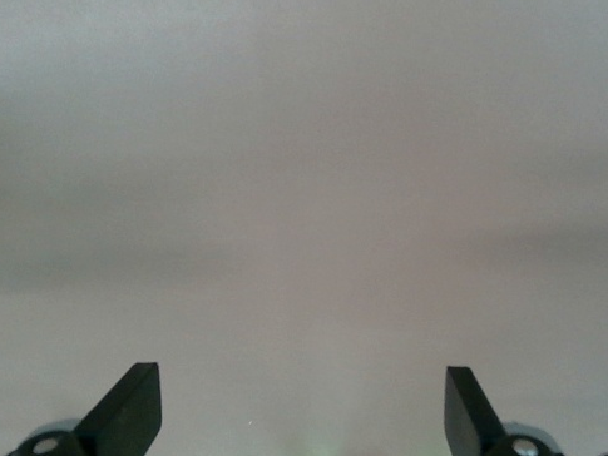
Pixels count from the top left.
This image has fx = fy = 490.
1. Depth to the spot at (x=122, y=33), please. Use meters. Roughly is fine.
0.53m
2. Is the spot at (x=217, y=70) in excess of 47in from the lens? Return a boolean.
false
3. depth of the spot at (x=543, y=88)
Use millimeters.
471mm
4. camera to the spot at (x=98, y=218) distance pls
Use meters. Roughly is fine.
0.61m
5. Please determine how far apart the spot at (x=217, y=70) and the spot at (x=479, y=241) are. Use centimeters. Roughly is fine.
35cm
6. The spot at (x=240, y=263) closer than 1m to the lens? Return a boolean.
true
